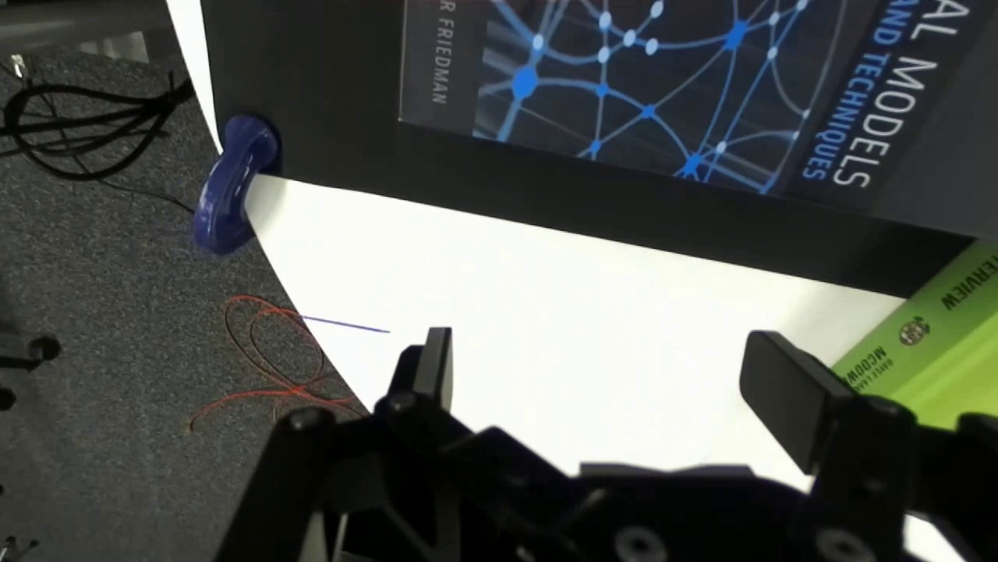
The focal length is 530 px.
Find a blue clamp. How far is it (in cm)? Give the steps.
Location: (229, 190)
Edge pixels: (215, 253), (262, 118)
Apparent size = √((262 - 215)² + (253 - 118)²) = 143 px
Real size ≈ 8.7 cm
Distance = focal length × real size / apparent size = 530 × 8.7 / 143 = 32.2 cm
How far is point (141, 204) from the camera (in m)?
1.25
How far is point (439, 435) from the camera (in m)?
0.10
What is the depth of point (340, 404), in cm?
150.5
